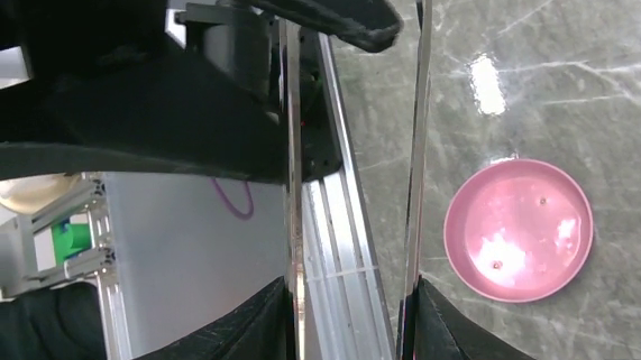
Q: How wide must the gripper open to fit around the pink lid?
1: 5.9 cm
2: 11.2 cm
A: 2
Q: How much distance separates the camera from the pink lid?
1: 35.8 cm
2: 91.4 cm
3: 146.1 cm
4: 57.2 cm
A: 1
